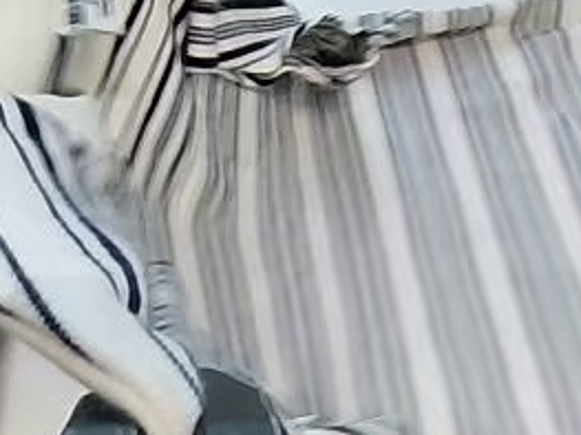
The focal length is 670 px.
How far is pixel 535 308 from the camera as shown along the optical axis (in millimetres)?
287

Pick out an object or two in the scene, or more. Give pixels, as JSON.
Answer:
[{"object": "T-shirt", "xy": [9, 217]}]

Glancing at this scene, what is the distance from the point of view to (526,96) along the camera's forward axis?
36.2 centimetres

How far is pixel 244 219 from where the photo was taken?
1.005ft

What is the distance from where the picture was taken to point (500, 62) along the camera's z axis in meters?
0.373

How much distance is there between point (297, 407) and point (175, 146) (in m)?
0.133

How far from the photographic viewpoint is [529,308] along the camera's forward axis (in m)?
0.287

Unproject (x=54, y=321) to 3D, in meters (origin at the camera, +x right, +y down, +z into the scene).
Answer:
(-0.029, 0.013, 0.080)

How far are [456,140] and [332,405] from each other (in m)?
0.149

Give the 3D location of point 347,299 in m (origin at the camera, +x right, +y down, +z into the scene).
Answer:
(0.024, 0.034, 0.285)

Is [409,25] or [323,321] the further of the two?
[409,25]

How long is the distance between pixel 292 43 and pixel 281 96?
0.024 m

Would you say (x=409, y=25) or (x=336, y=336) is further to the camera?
(x=409, y=25)

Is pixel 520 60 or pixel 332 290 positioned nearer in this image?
pixel 332 290

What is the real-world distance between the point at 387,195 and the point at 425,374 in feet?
0.294

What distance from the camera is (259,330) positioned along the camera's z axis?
26.6 centimetres

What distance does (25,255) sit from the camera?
86mm

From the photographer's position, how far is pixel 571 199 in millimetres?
323
